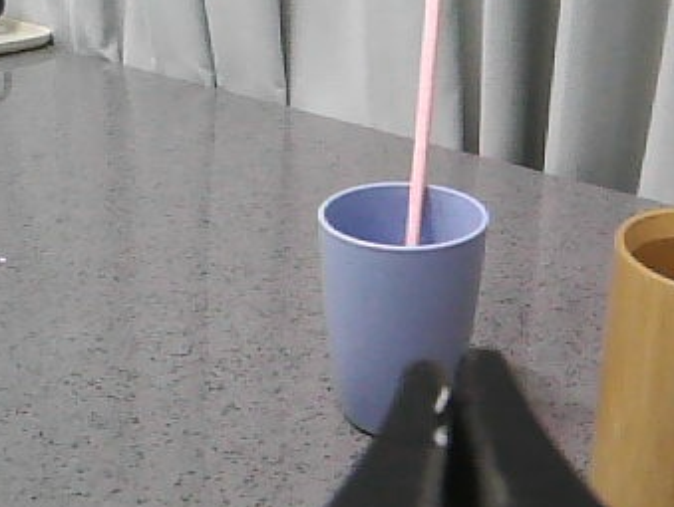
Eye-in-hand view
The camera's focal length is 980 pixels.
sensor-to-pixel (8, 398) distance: 50.5 cm
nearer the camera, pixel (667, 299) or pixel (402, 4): pixel (667, 299)
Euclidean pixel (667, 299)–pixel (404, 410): 25.6 cm
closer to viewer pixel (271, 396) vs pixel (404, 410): pixel (404, 410)
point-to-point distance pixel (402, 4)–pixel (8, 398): 47.4 cm
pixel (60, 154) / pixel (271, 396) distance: 40.1 cm
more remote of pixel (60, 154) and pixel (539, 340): pixel (60, 154)
